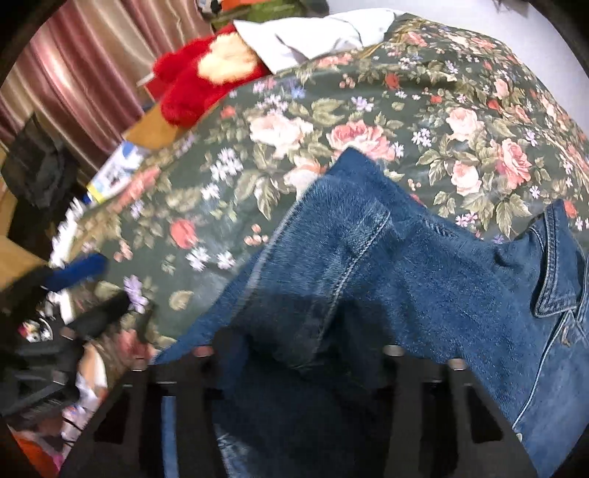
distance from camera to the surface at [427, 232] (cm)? 14.1
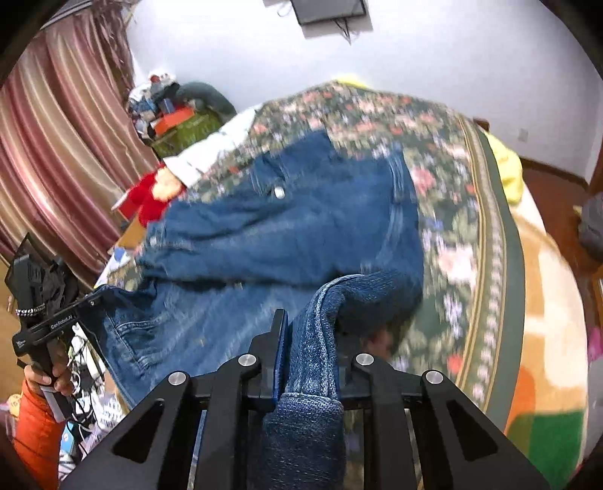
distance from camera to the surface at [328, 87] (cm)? 65.8
